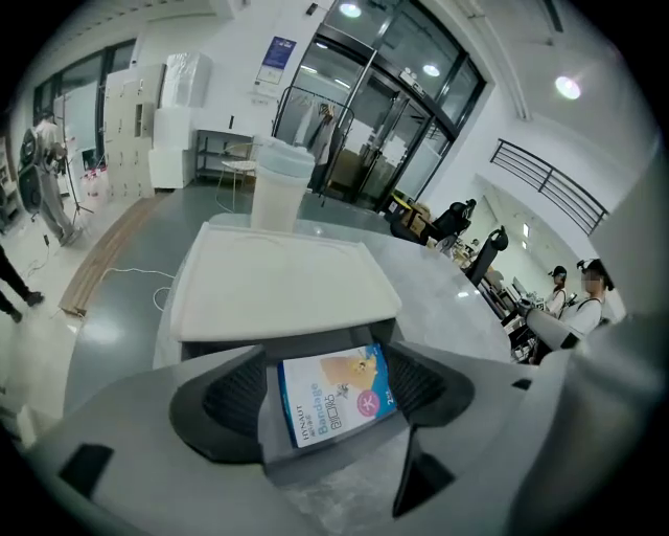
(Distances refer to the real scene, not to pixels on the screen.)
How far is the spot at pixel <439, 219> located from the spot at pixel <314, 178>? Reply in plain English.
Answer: Close to 2.08 meters.
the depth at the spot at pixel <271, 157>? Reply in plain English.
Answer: 0.18 meters, roughly.
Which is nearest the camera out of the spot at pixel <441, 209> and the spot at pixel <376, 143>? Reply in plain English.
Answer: The nearer one is the spot at pixel <376, 143>.
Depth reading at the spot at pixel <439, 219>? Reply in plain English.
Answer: It's about 1.70 meters away.
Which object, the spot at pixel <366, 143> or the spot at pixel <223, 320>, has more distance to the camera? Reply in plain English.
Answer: My answer is the spot at pixel <366, 143>.
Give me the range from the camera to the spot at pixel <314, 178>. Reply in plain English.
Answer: 2.54 meters.
